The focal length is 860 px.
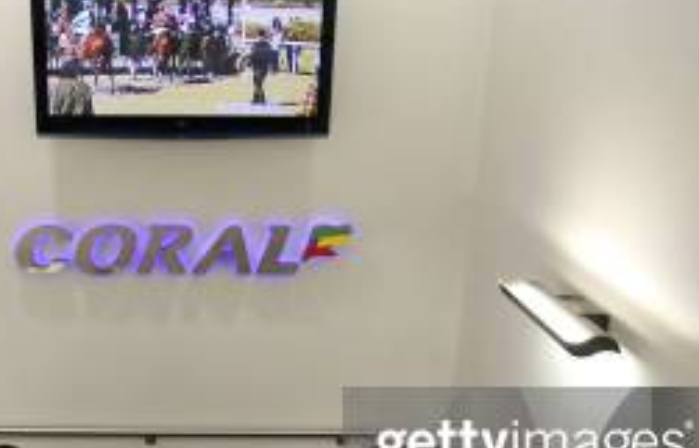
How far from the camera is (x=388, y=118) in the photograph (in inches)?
205

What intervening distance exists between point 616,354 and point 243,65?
2.46m

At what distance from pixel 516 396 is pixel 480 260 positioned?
913mm

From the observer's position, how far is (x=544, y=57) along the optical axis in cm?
449

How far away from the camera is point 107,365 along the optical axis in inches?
206

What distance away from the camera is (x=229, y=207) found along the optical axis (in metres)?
5.14

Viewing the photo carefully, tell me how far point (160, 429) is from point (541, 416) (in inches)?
92.5

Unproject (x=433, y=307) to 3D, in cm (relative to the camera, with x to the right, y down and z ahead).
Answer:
(49, 53, 554)

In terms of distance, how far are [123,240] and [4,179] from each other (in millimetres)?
792

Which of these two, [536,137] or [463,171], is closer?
[536,137]

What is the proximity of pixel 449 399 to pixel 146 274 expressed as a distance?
6.90 ft

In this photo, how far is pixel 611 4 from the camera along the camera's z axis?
12.7ft

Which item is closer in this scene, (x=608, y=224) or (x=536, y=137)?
(x=608, y=224)

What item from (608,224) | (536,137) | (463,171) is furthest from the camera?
(463,171)

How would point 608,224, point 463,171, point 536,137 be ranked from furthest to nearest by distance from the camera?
1. point 463,171
2. point 536,137
3. point 608,224

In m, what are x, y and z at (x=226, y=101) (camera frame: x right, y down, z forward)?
(-0.70, -0.69, 4.88)

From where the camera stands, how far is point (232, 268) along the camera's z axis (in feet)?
17.2

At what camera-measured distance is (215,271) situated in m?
5.24

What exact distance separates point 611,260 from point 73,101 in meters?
2.88

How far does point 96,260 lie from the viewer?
503 cm

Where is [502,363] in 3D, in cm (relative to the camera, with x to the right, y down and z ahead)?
(81, 77, 489)

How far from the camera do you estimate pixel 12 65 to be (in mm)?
4677

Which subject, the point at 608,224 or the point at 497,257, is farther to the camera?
the point at 497,257
